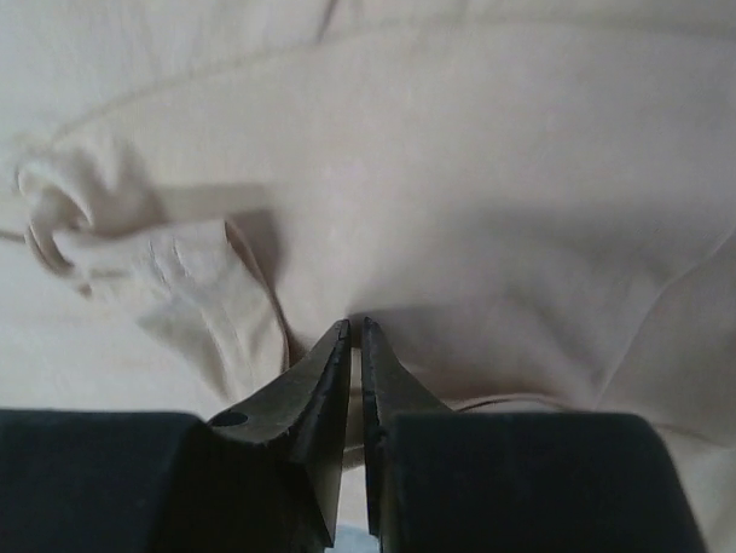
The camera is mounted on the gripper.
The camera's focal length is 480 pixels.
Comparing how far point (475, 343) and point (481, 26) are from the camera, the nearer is point (481, 26).
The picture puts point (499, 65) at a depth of 11.8 cm.
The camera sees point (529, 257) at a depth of 13.4 cm.
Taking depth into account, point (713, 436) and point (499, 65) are 12.1 cm apart.
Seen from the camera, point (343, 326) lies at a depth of 14.3 cm.
